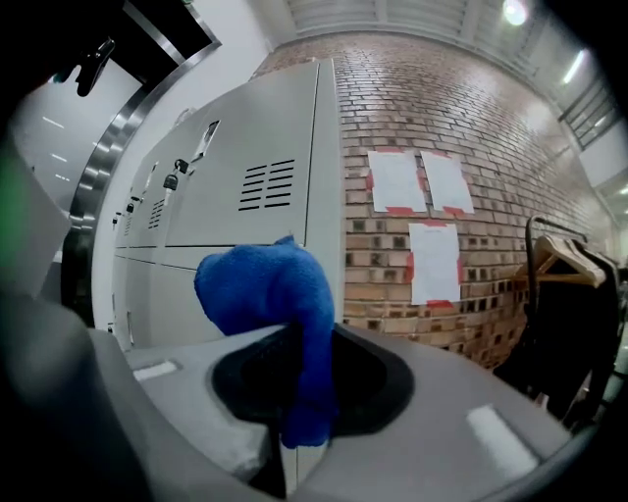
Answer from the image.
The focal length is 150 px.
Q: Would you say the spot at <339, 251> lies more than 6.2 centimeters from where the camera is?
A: Yep.
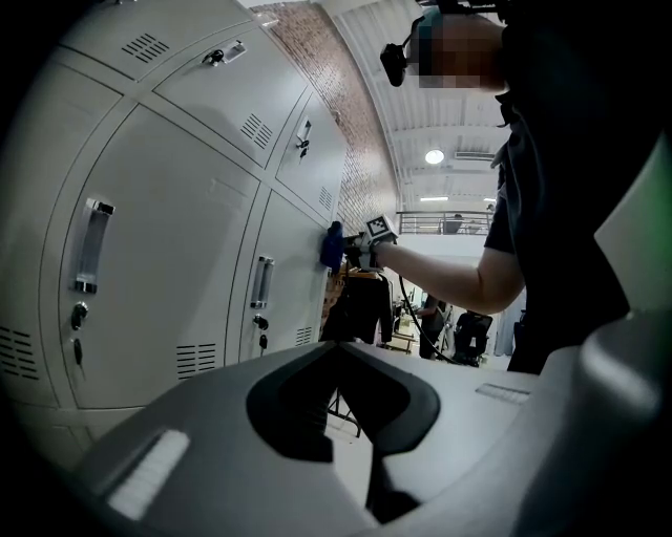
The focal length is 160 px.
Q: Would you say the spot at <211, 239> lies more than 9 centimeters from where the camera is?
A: Yep.
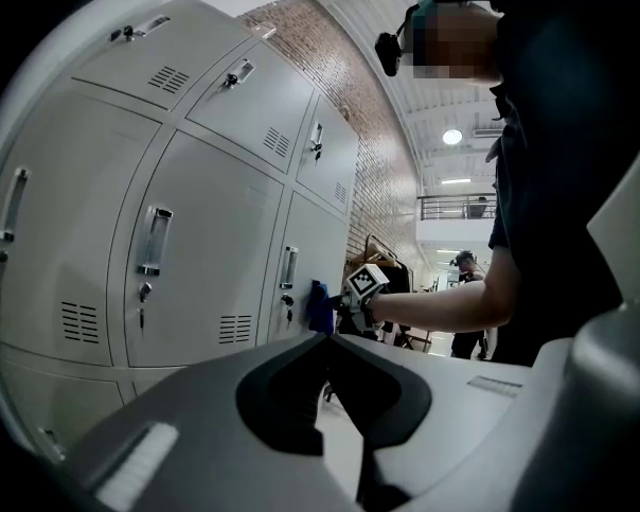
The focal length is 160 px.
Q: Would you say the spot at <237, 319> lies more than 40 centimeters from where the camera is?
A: Nope.
